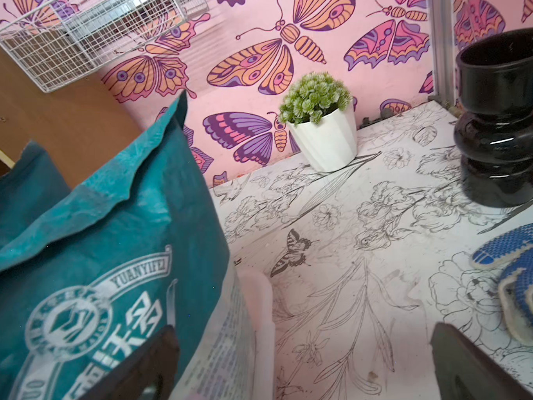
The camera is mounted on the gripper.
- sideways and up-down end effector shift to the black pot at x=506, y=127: 0.226 m to the right, then 0.014 m up.
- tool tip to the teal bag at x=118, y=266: 0.081 m.
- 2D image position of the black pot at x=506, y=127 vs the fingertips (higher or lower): Higher.
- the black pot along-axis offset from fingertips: 0.237 m.
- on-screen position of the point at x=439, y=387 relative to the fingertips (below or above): Below.
